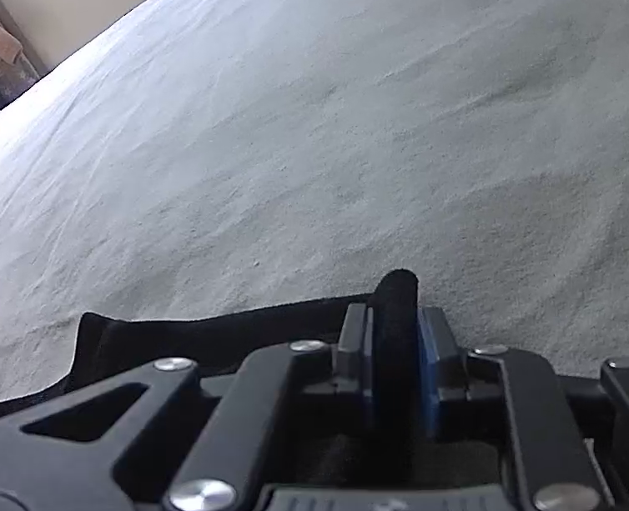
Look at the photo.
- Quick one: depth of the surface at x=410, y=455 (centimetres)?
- About 13.4 cm from the camera.
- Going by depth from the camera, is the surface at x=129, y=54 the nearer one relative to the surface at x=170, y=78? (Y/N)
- N
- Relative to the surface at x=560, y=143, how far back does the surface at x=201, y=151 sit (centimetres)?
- by 18.9 cm
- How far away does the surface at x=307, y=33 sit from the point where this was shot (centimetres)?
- I'd estimate 42.5 cm.
